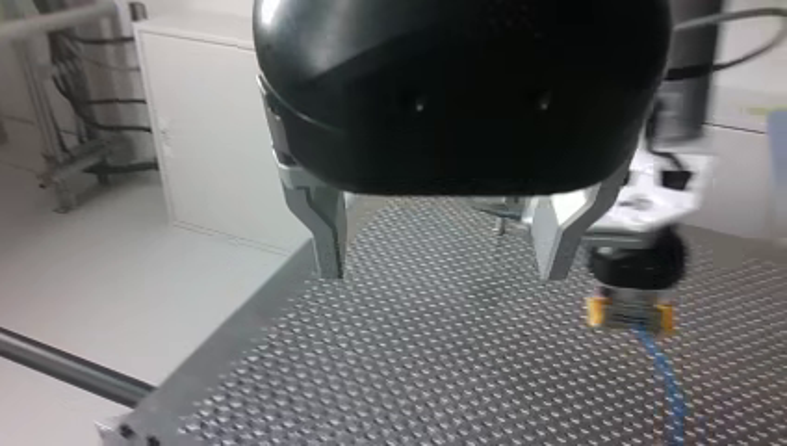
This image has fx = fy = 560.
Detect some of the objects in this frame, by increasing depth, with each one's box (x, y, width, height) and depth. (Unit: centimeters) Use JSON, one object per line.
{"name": "black metal pipe", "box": [0, 329, 154, 78], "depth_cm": 61.7}
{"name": "white metal cabinet", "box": [137, 13, 171, 240], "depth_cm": 180.0}
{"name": "black metal pipe", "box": [85, 162, 75, 13], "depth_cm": 226.5}

